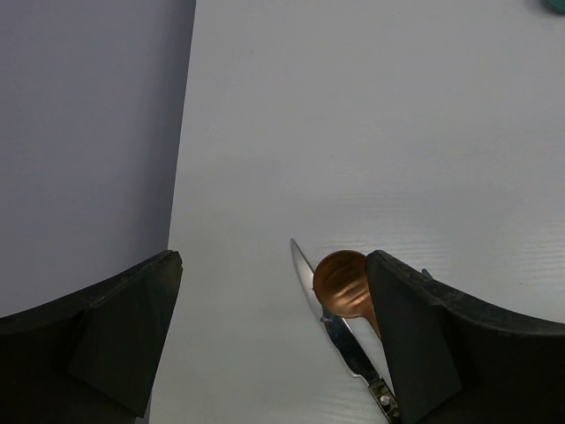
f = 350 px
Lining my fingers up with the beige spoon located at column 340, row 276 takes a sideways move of 1.8 in to the right.
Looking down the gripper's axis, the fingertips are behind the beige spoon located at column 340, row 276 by 1.5 in.
